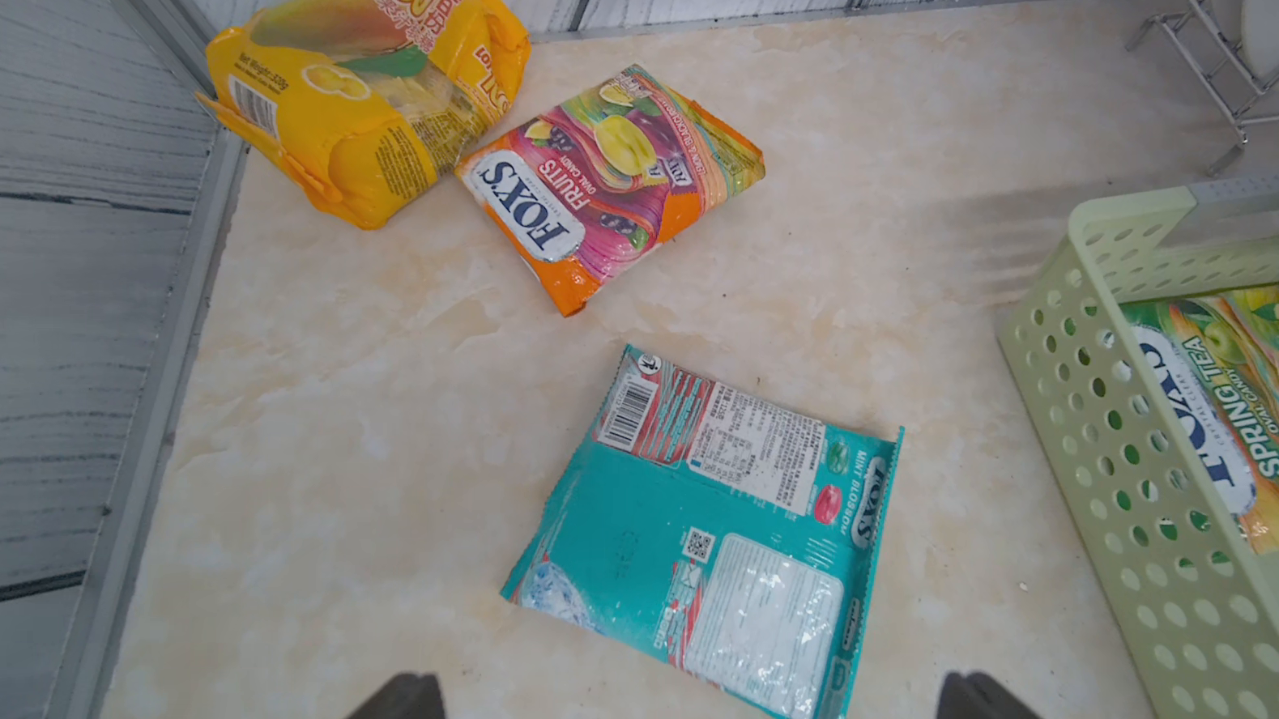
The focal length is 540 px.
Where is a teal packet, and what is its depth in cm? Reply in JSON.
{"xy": [706, 542], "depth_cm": 25.0}
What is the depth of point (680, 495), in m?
0.26
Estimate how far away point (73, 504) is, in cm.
30.3
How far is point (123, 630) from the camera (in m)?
0.26
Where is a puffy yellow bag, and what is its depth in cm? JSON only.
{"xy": [366, 76], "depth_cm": 32.1}
